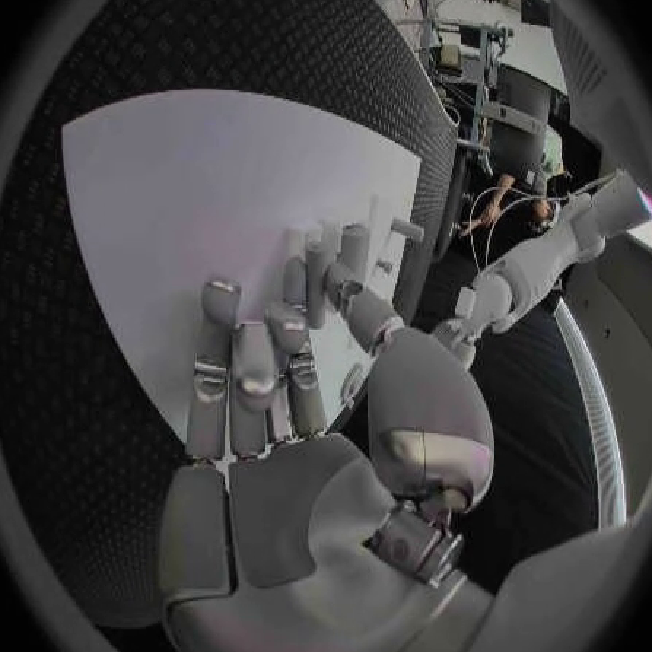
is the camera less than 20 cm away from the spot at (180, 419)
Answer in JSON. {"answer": true}
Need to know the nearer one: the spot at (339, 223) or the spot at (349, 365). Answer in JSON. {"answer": "spot at (339, 223)"}
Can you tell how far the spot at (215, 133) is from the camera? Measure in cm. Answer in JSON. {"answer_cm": 6.5}
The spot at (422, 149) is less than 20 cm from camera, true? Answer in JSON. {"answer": false}
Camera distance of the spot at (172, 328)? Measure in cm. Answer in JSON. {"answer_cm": 8.5}
